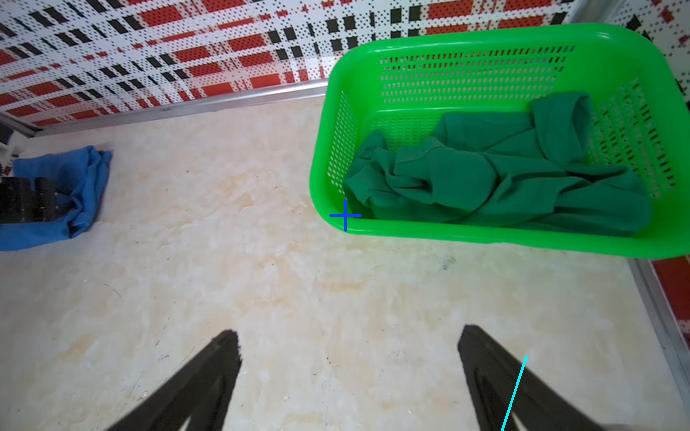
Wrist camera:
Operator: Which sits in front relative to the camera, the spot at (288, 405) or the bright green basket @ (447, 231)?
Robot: the bright green basket @ (447, 231)
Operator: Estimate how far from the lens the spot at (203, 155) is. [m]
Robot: 0.458 metres
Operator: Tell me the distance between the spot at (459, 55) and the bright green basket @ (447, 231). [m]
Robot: 0.245 metres
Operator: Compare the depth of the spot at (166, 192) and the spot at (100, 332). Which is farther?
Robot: the spot at (166, 192)
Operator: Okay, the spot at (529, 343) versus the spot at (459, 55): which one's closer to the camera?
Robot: the spot at (529, 343)
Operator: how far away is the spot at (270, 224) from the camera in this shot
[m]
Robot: 0.380 metres
